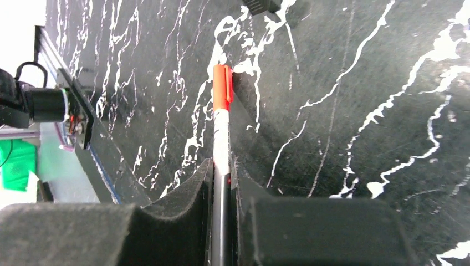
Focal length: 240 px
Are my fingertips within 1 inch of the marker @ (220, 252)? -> no
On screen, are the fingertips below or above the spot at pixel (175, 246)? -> above
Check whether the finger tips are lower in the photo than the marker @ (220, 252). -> no
